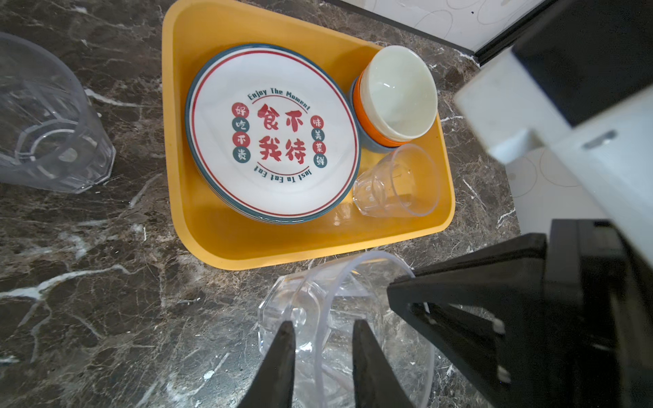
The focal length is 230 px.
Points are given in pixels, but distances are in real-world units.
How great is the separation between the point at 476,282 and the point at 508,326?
1.7 cm

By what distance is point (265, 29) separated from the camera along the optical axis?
0.26m

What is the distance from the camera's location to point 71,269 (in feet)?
0.65

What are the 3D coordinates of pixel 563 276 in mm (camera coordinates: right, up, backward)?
(82, -23, -78)

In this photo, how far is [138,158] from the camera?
0.767ft

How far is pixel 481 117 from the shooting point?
3.14 inches

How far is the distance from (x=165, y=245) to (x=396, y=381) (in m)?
0.25

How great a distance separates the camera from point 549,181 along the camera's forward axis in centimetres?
54.1

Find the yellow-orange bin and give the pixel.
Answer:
(247,254)

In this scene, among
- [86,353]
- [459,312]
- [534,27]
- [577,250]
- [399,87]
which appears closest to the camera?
[534,27]

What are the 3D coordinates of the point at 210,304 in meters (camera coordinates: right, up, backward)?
(-0.119, -0.099, -0.240)

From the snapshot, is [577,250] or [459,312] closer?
[577,250]

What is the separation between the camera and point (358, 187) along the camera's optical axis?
32.4cm

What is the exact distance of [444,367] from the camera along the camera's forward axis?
367 millimetres

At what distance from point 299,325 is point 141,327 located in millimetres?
188

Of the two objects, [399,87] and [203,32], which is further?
[399,87]

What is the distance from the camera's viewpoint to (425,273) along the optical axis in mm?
133

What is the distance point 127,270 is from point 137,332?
5.5 cm
